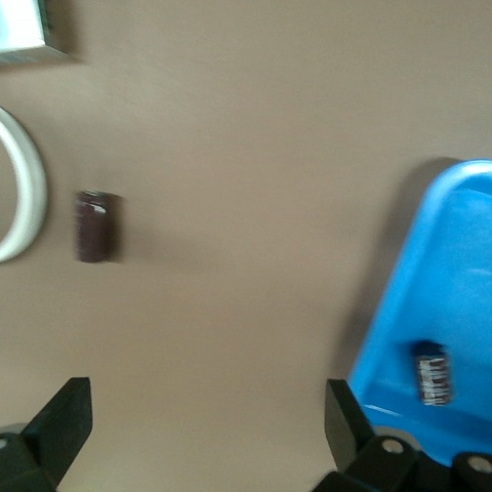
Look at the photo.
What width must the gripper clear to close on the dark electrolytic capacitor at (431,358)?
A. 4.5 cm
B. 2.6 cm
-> B. 2.6 cm
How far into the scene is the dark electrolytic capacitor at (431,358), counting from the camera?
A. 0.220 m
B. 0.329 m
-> B. 0.329 m
